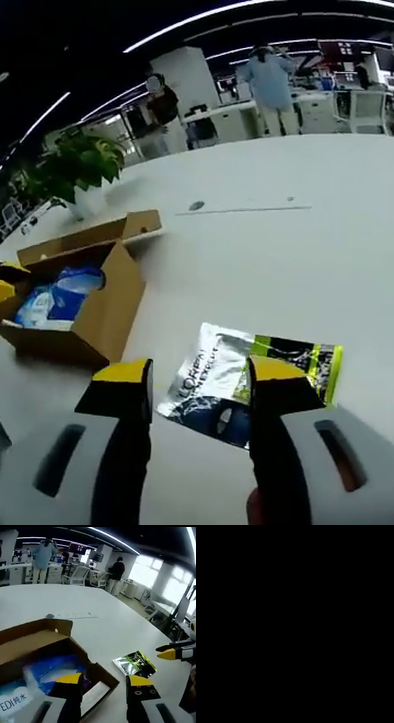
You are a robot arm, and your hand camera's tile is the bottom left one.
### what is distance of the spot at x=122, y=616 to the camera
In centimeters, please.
About 66.4 centimeters from the camera.

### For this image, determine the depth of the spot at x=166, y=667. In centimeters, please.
Around 35.9 centimeters.

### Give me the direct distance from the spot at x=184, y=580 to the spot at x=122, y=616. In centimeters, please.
The distance is about 420.9 centimeters.

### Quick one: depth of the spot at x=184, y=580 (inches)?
Somewhere near 107.3 inches.

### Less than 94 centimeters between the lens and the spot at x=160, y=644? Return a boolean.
True

